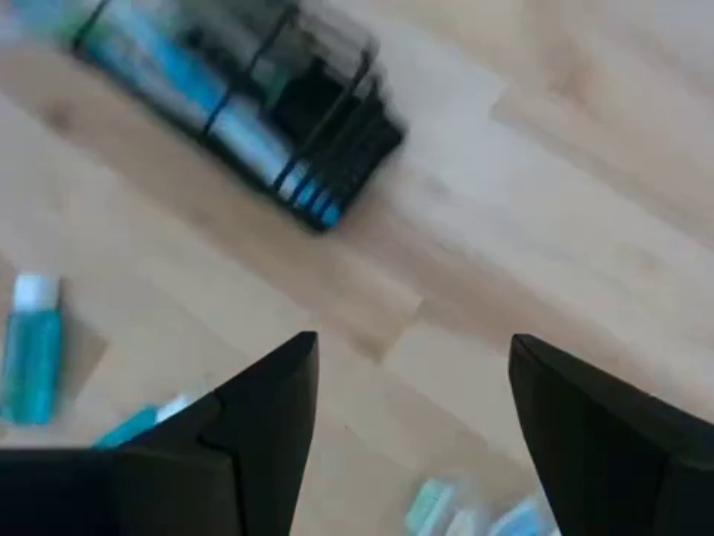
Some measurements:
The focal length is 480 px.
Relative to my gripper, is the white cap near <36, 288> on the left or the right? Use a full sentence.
To line up with the white cap near <36, 288>, the gripper must shift left.
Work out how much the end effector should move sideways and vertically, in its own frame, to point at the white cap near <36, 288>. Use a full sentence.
To center the white cap near <36, 288> on the tool axis, the gripper moves 21.3 centimeters left and 5.6 centimeters down.
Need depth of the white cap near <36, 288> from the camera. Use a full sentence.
In camera coordinates, the white cap near <36, 288> has a depth of 29.0 centimeters.
